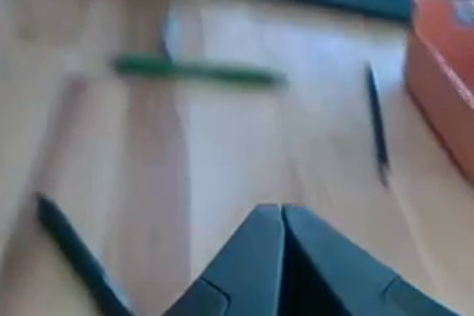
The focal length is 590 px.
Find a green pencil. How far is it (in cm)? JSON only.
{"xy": [137, 64], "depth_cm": 42.8}
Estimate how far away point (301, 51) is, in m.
0.527
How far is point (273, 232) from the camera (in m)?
0.091
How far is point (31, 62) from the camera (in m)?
0.405
